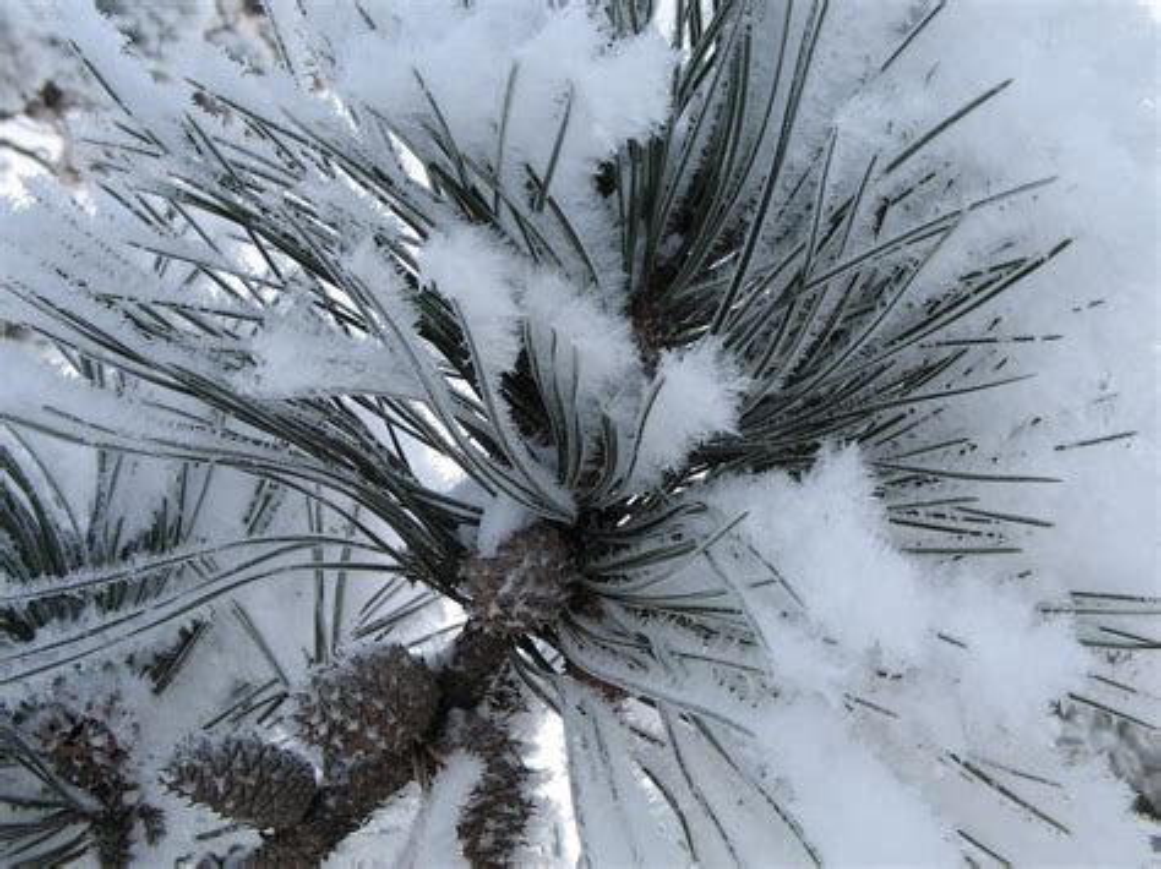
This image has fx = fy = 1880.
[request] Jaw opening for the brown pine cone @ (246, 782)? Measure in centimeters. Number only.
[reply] 2.3
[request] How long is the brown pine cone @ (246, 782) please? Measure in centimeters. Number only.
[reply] 4.2
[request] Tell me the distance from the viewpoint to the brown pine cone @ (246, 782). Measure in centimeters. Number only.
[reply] 53.0
